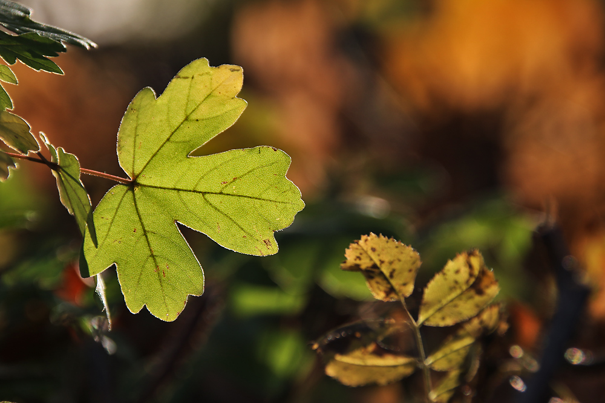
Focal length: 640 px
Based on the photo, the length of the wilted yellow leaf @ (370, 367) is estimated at 2cm.
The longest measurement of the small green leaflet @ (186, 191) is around 5cm.
